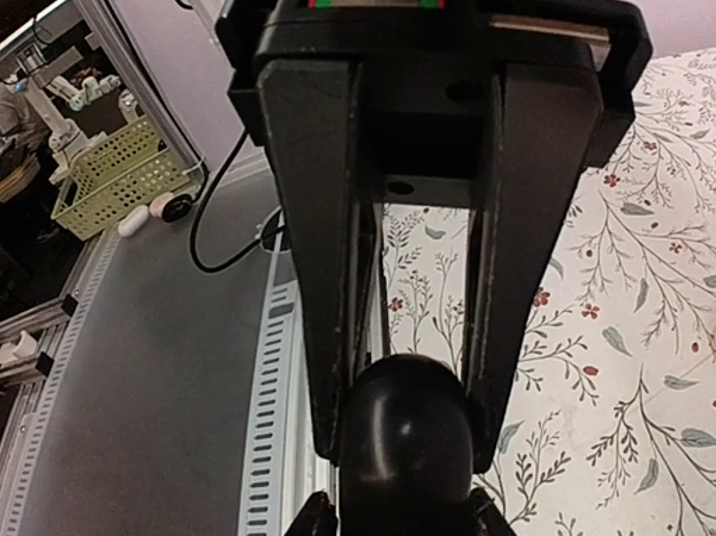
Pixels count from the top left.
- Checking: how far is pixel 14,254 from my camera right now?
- 2781 millimetres
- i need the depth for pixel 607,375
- 308 millimetres
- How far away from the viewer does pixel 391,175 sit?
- 123 millimetres
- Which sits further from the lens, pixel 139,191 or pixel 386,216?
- pixel 139,191
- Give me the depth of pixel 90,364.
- 554 millimetres
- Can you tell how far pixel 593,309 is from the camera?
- 348 millimetres
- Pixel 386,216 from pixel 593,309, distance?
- 252 millimetres
